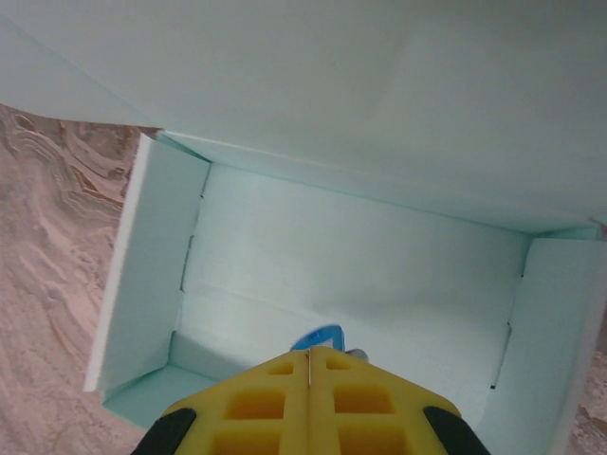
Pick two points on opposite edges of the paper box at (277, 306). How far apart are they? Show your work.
True size ≈ 15.7 cm
Edges: (111, 270), (585, 373)
Size in pixels = sqrt((585 - 111)^2 + (373 - 270)^2) = 485 px
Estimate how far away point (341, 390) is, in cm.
7.1
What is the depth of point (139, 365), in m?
0.154
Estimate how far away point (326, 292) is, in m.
0.162
